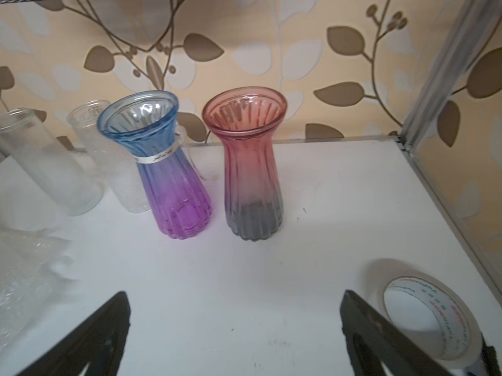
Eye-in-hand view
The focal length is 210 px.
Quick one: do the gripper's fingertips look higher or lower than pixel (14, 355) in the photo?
higher

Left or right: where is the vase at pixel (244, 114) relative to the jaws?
right

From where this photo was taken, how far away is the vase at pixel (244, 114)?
28.3 cm

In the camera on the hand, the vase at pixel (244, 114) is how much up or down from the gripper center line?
up by 4.1 cm

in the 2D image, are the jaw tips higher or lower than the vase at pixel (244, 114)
lower

